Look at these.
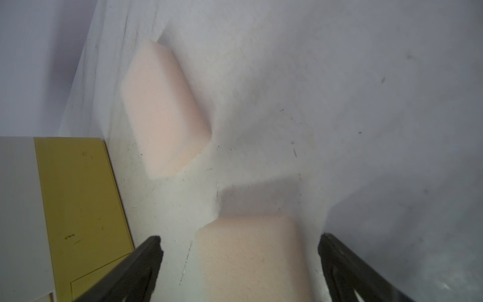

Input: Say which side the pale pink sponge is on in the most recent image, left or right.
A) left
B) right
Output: A)
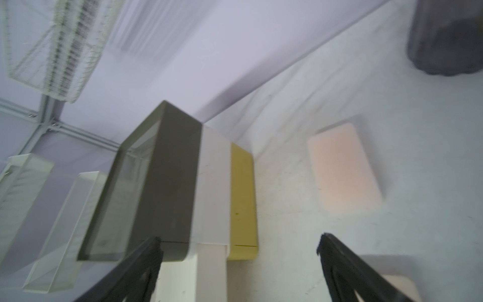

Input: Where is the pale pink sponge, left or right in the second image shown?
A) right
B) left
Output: A)
